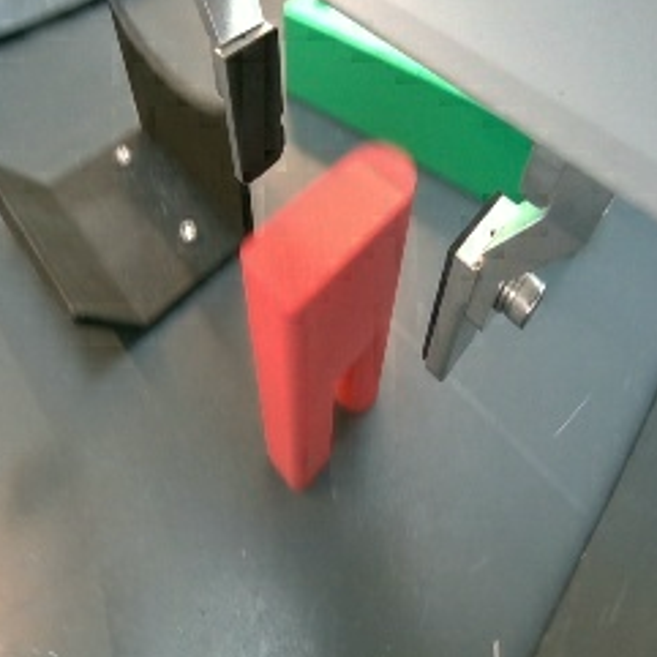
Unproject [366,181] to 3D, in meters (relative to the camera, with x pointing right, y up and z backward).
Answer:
(0.012, 0.036, -0.138)

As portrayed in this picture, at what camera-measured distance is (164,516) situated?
188 mm

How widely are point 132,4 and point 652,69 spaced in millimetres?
464

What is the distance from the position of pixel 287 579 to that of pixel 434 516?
0.224ft

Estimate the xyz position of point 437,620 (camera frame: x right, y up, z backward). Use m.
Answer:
(0.044, -0.089, -0.173)

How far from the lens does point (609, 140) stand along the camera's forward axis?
6.2 cm

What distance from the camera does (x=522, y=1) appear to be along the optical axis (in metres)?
0.064

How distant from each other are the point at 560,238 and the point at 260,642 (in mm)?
152

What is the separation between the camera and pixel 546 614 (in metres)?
0.176

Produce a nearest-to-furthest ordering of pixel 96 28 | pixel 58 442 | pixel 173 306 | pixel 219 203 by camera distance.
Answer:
pixel 58 442
pixel 173 306
pixel 219 203
pixel 96 28

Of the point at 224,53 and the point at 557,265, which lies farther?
the point at 557,265

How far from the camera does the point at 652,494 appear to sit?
180 mm

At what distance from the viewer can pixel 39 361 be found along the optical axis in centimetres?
22.1

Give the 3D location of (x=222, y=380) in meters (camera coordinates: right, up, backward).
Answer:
(-0.055, -0.020, -0.220)

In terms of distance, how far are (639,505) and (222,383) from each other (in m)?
0.193

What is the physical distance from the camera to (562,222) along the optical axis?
0.293 ft

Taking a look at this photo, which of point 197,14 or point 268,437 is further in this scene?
point 197,14

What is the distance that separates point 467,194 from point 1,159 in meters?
0.326

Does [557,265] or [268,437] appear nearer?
[268,437]

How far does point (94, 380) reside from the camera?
0.712ft

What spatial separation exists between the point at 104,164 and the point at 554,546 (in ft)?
1.014

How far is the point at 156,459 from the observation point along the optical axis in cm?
19.9

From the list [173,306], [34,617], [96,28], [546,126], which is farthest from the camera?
[96,28]
